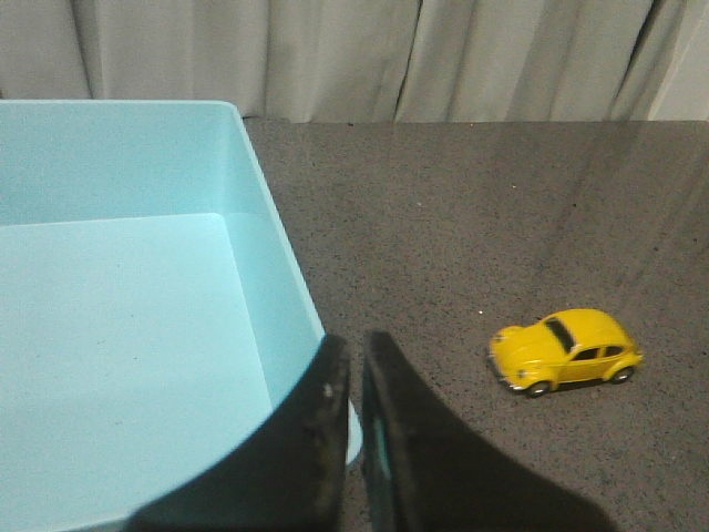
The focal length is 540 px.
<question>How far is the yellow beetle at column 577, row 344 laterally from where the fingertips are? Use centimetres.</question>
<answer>right by 14.9 cm</answer>
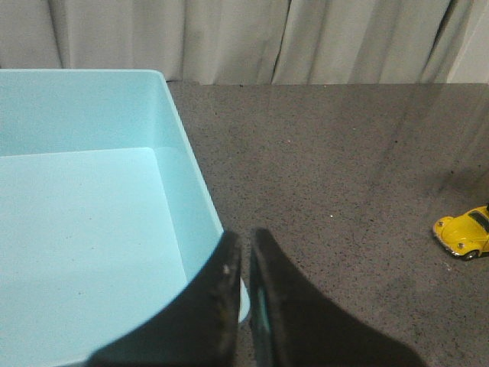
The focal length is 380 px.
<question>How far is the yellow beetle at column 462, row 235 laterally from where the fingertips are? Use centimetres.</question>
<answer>right by 23.5 cm</answer>
